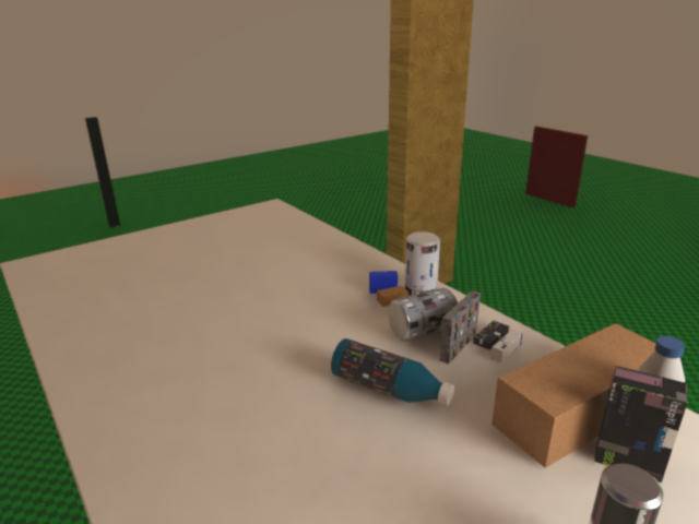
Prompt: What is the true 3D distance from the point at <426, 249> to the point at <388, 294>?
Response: 11.6 cm.

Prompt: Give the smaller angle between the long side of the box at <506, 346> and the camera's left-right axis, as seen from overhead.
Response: 48 degrees.

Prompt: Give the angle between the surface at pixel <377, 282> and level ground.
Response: 90 degrees.

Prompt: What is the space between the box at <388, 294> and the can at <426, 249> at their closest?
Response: 1.2 cm.

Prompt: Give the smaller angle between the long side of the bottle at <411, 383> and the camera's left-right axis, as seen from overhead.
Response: 31 degrees.

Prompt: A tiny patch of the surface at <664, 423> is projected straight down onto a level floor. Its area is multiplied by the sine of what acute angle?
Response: 0 degrees.

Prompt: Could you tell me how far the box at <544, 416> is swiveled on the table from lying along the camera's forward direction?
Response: 59 degrees.

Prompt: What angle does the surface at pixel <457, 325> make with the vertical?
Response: 0 degrees.

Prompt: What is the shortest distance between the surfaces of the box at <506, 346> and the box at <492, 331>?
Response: 1.4 cm.

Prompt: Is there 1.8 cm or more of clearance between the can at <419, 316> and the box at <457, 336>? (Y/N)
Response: N.

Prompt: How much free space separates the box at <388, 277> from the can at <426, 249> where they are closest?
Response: 1.6 cm.

